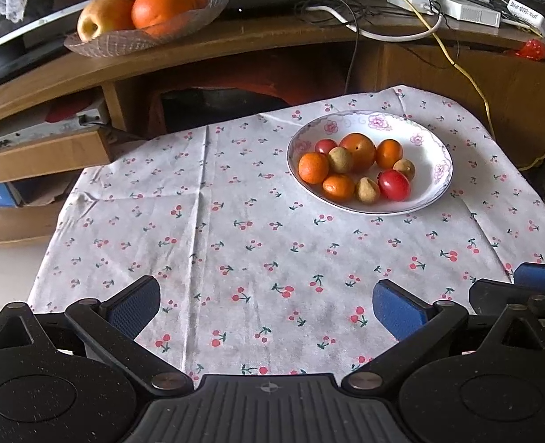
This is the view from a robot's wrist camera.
Give me the range from the camera to the spot at (214, 193). Give it in cm. A rough figure will do. Answer in JSON.
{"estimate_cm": 36}

Guess how far the spot at (105, 281) is from the lens. Give it in cm. A rough figure will do. Answer in JSON.
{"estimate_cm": 29}

Length of the straight line joining the spot at (535, 256) and the spot at (167, 216)? Give it in cm. A rough figure will do. Answer in JSON.
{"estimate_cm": 39}

From where this photo was taken, how far away is the spot at (8, 111)? Give it in cm. A rough figure will do. Answer in JSON.
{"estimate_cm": 34}

camera to the spot at (167, 216) distance pls
Give it in cm. A rough figure will do. Answer in JSON.
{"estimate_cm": 34}

What's the 3D distance the spot at (8, 111) to the spot at (173, 305)? Give it in cm. A rough figure will do. Answer in JSON.
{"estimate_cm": 37}

